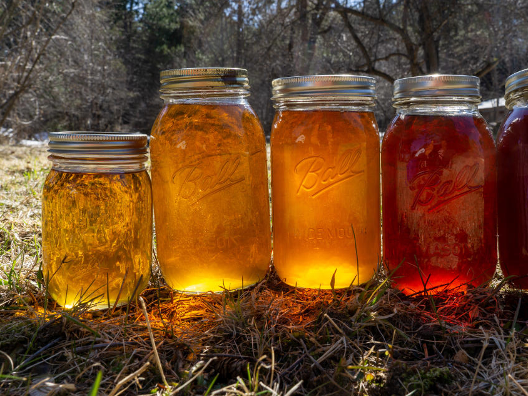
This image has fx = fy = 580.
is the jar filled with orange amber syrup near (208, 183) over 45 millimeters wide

Yes

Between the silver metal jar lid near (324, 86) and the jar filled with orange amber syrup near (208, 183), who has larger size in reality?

The jar filled with orange amber syrup

